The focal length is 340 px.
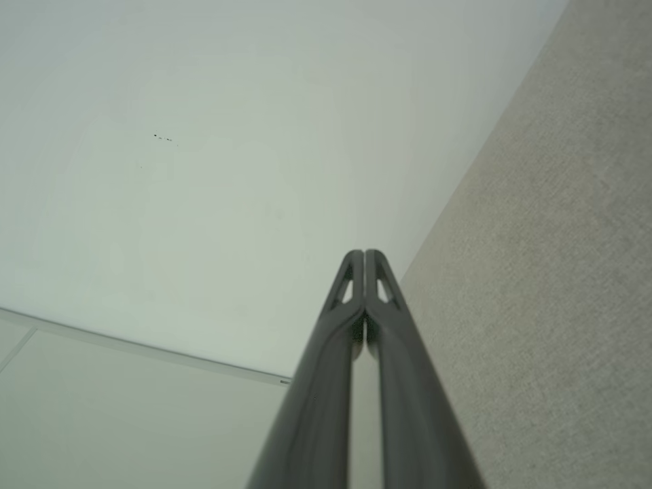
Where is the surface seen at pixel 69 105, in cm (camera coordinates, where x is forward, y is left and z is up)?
(64.7, 47.4, 25.8)

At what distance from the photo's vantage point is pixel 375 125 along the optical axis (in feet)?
1.922

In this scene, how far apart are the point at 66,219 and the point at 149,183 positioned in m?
0.248

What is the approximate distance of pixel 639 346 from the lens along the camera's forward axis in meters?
0.140

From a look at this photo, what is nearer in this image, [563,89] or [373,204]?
[563,89]

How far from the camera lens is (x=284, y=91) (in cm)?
58.1

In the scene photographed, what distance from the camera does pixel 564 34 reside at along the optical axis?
0.891ft

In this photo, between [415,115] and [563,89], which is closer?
[563,89]

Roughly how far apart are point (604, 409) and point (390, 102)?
52.7 centimetres

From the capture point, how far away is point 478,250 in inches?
11.91

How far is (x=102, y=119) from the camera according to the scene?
65.5cm

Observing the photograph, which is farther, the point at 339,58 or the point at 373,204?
the point at 373,204

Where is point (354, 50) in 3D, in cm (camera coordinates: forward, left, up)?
(52.5, -4.5, 31.2)

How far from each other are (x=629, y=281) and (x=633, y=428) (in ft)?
0.230

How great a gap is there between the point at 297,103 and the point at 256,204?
0.752ft

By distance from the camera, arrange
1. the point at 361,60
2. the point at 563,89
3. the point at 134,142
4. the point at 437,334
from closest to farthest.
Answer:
the point at 563,89 → the point at 437,334 → the point at 361,60 → the point at 134,142

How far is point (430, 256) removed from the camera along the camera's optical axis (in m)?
0.425

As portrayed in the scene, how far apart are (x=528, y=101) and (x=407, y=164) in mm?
321

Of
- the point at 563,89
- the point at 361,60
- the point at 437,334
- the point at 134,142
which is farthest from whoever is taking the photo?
the point at 134,142

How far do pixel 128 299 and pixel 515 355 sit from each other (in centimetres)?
95.6

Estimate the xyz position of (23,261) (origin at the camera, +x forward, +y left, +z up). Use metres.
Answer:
(0.864, 0.738, -0.041)

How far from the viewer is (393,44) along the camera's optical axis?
51.0cm

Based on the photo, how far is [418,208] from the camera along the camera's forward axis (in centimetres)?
66.4
